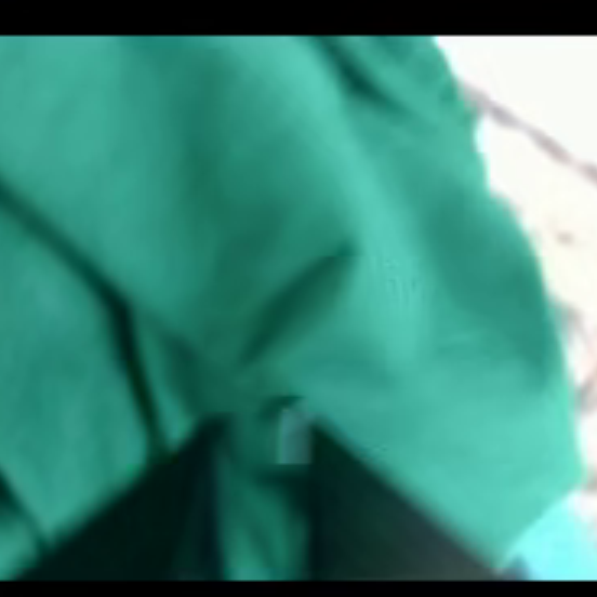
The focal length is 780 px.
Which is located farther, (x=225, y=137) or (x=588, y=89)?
(x=588, y=89)

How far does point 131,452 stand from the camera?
0.190 m

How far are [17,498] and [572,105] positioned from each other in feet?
0.814

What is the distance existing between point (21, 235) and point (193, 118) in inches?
1.94

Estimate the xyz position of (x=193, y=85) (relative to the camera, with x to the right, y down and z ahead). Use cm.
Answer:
(-2.3, -4.7, 17.4)

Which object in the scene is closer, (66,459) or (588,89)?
(66,459)

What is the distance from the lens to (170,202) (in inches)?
6.99

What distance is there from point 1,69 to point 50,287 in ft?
0.165

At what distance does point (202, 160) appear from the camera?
17.5cm

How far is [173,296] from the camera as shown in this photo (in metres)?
0.180

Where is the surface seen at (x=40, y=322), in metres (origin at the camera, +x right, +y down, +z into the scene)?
(-0.061, 0.006, 0.181)

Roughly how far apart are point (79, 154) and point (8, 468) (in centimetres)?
7.6

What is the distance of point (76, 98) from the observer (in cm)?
17.6

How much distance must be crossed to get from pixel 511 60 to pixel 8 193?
0.655 feet

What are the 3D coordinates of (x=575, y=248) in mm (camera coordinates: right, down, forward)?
(110, -20, 317)

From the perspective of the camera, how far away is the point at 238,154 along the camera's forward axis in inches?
6.84

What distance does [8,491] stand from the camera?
7.23 inches

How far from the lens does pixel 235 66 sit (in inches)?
6.83

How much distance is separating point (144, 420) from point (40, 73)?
0.279 feet

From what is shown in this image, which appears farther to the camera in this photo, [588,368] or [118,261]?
[588,368]

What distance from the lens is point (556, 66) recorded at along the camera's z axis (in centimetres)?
30.6
